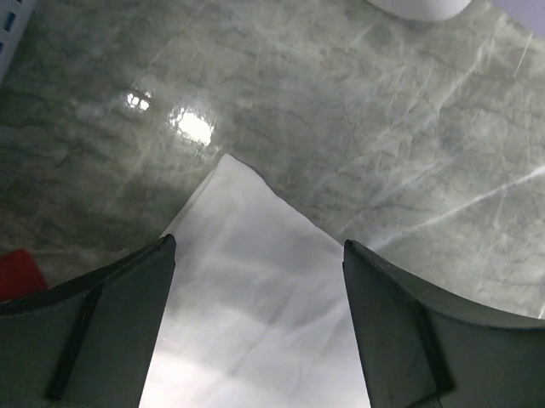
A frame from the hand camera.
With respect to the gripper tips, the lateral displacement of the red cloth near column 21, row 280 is 10.8 centimeters to the left.
